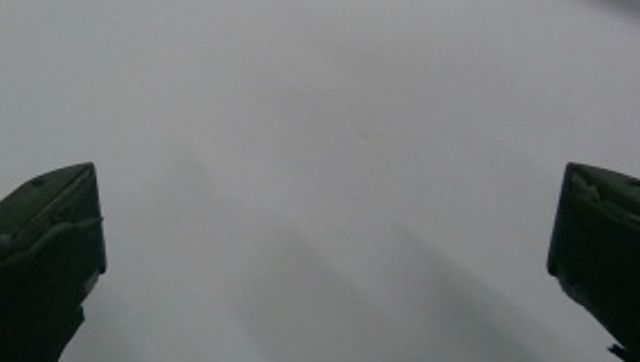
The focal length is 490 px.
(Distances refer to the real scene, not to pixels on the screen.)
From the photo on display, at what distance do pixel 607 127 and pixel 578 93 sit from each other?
1.4cm

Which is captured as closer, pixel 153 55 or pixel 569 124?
pixel 569 124

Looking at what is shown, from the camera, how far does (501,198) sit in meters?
0.139

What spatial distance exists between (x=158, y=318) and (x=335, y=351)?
47mm

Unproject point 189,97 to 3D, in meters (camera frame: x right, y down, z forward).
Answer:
(-0.044, -0.028, 0.160)

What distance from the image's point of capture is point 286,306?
0.127m

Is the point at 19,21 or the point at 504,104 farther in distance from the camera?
the point at 19,21

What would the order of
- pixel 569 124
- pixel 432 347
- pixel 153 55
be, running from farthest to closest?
pixel 153 55
pixel 569 124
pixel 432 347

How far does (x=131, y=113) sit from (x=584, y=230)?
0.439 ft

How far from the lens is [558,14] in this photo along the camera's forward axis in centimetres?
17.2

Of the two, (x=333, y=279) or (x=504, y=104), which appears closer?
(x=333, y=279)

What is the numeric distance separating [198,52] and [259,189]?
61 millimetres

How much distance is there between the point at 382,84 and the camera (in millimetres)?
160

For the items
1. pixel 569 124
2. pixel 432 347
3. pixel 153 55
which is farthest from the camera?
pixel 153 55

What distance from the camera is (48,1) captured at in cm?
18.6

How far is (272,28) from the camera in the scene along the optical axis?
173 mm

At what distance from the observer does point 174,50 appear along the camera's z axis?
17.1 cm

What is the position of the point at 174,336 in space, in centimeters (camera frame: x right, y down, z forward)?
(-3.8, 4.0, 12.5)

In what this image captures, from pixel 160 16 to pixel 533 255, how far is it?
0.149m

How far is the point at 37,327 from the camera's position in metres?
0.068

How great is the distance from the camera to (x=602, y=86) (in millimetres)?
157

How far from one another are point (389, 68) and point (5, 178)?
0.130 metres

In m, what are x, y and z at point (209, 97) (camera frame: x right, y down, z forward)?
(-0.037, -0.028, 0.160)
